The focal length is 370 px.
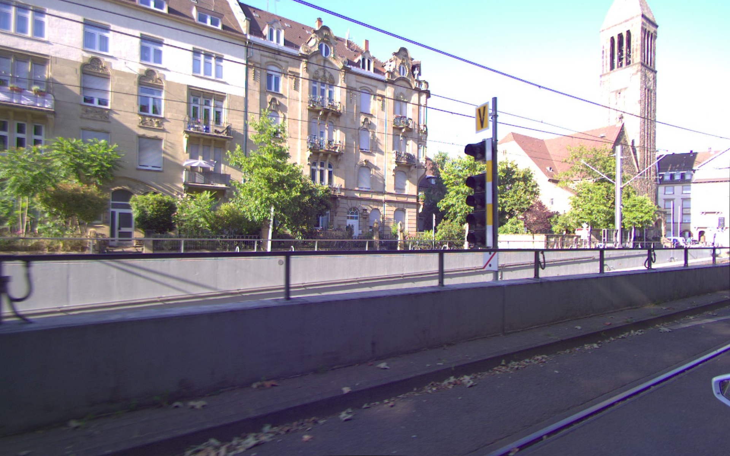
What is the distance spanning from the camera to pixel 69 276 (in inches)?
346

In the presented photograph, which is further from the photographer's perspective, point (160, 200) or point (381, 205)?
point (381, 205)

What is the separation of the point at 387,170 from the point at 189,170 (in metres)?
18.0

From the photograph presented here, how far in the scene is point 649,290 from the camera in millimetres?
7665

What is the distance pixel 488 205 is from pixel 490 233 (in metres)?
0.40

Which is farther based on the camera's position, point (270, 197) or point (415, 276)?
point (270, 197)

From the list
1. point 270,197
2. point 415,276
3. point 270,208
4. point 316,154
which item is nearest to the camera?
point 415,276

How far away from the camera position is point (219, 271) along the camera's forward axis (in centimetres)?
1062

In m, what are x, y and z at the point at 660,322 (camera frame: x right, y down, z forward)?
(5.08, 1.52, 6.50)

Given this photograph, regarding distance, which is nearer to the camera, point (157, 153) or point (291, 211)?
point (291, 211)

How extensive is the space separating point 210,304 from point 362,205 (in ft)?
84.9

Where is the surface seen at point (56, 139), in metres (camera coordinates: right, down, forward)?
(-18.90, -5.33, 22.70)

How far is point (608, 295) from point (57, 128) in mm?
29836

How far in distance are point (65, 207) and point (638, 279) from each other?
2365 cm

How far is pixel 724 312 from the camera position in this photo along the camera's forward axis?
7643 mm

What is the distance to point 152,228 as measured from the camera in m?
22.8

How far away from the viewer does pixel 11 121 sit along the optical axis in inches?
877

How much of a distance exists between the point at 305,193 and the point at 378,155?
16.0m

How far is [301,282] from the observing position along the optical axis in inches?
470

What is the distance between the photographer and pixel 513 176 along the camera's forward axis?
2061 inches

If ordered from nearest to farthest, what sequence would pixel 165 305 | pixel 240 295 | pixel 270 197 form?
pixel 165 305 → pixel 240 295 → pixel 270 197

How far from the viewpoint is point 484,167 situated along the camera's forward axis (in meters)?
5.42

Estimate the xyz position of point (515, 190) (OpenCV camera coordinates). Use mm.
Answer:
(19770, -5176, 50125)
